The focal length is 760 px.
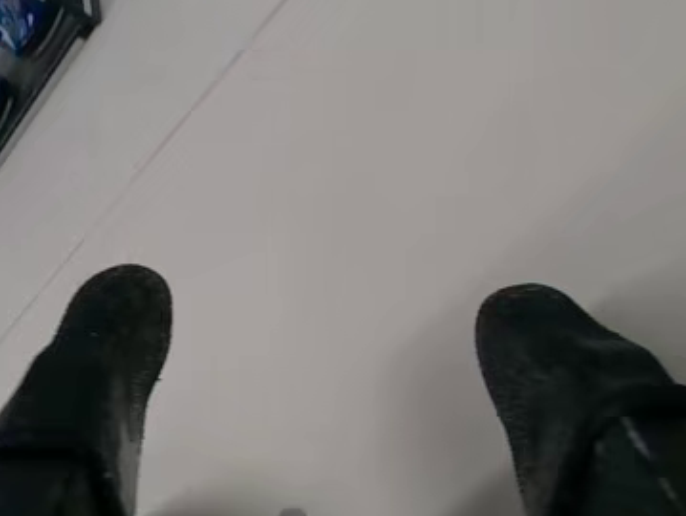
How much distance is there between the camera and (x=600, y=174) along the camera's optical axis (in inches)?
5.35

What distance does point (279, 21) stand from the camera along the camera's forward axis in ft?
0.807

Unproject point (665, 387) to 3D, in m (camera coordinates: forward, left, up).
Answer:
(0.073, -0.029, -0.012)

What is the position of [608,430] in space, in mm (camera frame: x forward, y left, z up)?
(72, -24, -16)

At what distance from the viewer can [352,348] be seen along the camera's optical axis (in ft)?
0.522

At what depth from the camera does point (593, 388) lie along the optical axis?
7.5cm

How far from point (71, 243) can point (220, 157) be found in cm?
10.3

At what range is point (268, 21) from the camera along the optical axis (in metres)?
0.253

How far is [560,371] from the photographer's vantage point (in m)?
0.081

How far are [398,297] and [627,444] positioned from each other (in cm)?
8.9

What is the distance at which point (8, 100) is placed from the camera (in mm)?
471

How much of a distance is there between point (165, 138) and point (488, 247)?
16.7 centimetres

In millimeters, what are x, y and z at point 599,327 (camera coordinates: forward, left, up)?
(90, -29, -8)

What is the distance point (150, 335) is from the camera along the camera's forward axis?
0.093 metres

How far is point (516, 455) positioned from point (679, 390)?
2.2cm

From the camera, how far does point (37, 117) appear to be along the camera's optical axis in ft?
1.392

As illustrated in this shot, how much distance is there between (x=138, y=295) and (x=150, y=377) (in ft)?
0.035
